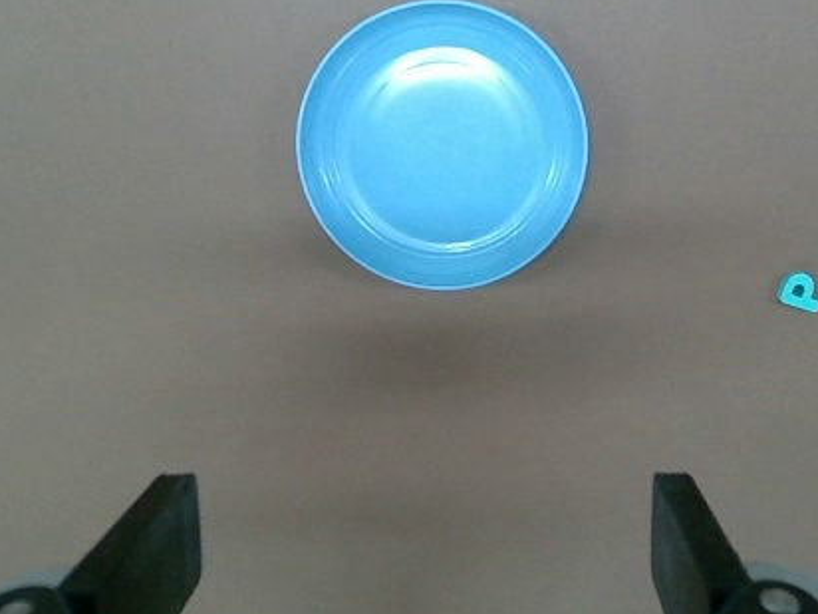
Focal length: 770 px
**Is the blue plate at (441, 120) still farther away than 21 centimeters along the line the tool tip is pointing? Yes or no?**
yes

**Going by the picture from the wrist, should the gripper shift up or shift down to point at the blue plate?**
up

